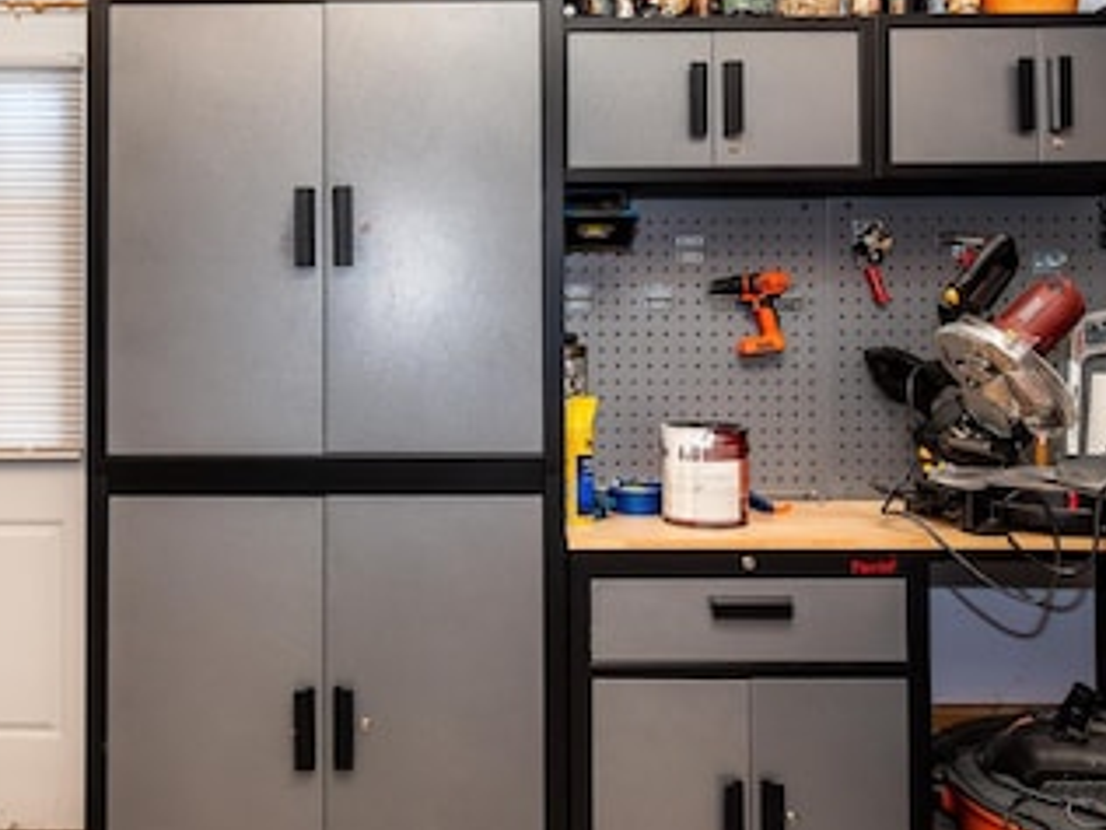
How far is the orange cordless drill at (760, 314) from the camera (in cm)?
243.8
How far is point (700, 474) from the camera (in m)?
2.11
